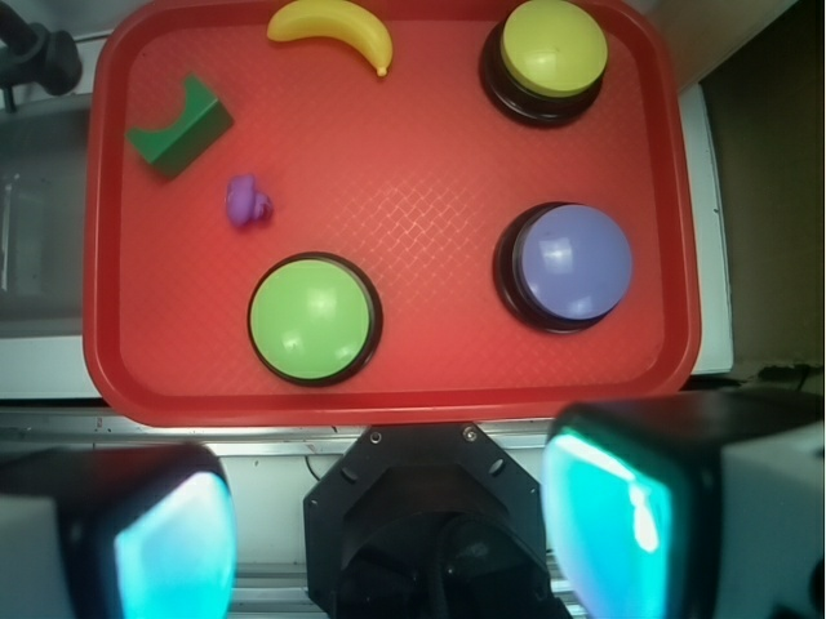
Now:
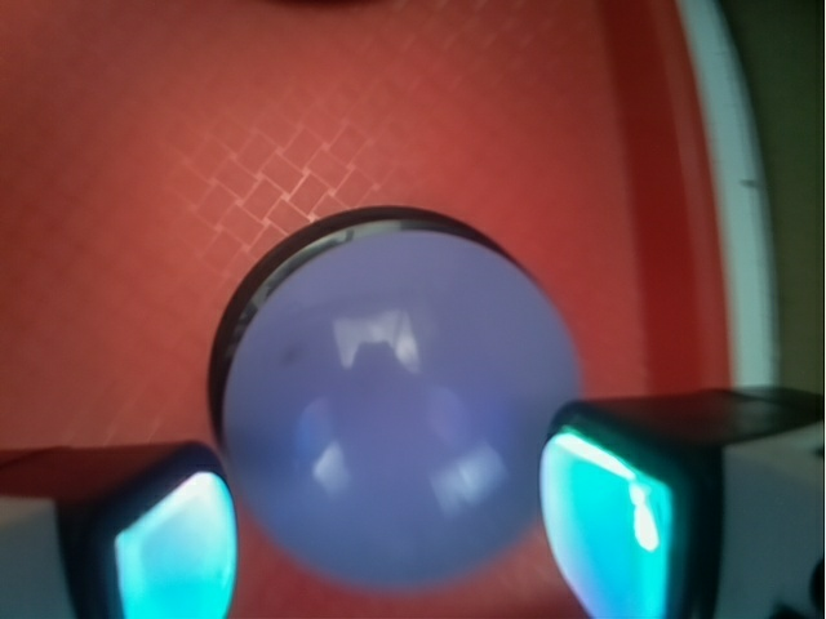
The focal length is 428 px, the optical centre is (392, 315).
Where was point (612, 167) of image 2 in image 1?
[648, 197]
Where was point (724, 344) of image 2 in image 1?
[693, 267]
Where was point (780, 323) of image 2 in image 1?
[732, 275]
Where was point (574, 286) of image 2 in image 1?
[631, 243]
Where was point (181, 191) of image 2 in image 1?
[487, 190]
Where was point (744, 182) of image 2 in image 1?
[714, 210]
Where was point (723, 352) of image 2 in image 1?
[693, 270]
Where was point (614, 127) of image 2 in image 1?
[650, 182]
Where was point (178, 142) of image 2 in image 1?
[487, 173]
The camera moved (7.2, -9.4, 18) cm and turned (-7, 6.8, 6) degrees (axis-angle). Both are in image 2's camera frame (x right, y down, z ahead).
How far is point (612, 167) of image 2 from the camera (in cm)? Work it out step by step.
In image 1: (648, 197)
Lens distortion: too large to triangulate
Depth by eye ≈ 12.1 cm
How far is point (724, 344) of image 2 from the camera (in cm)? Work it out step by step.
In image 1: (693, 267)
Lens distortion: too large to triangulate
Depth by eye ≈ 11.1 cm
